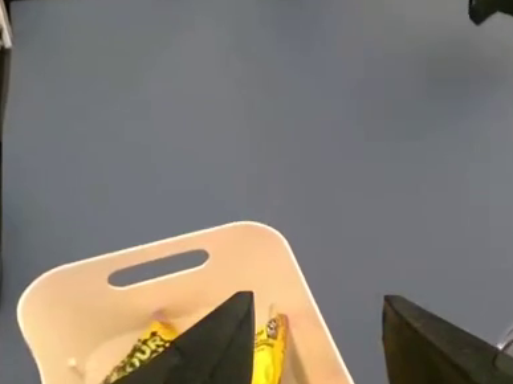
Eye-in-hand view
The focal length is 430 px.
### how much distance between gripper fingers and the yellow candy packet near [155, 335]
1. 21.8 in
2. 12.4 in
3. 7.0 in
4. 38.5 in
3. 7.0 in

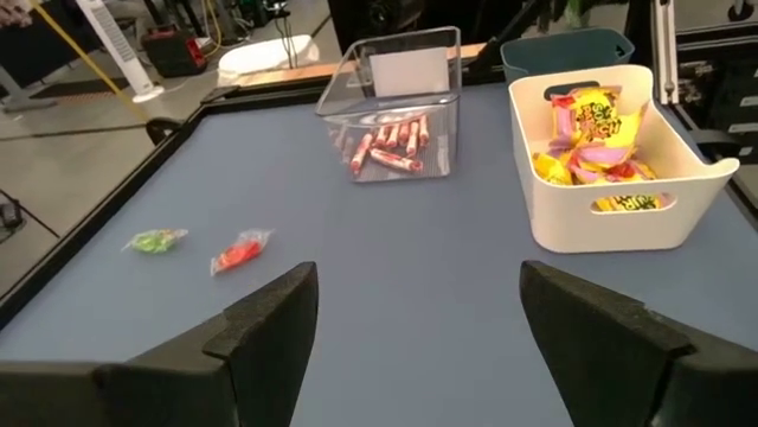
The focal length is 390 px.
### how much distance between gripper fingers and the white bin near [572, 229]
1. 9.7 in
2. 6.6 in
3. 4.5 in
1. 9.7 in

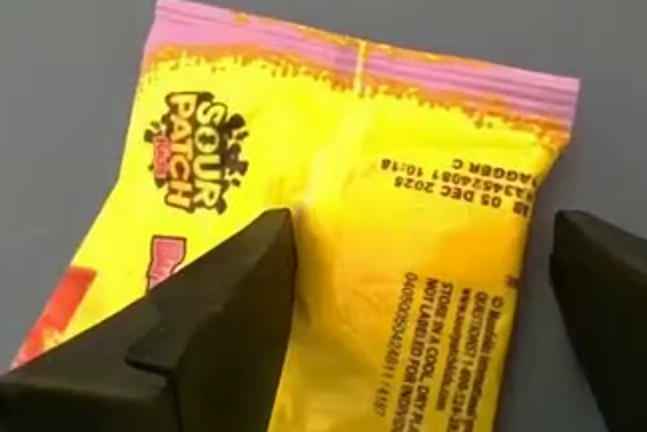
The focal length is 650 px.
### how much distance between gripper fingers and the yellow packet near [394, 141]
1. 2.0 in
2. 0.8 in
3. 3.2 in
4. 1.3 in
2. 0.8 in

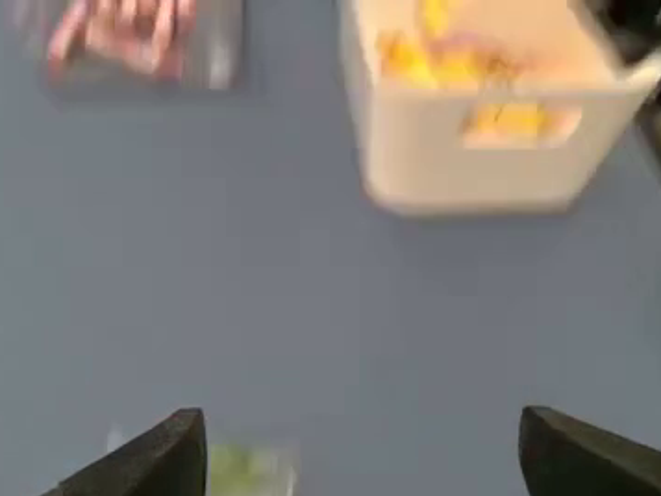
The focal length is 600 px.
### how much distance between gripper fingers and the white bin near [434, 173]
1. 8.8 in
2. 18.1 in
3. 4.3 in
1. 8.8 in

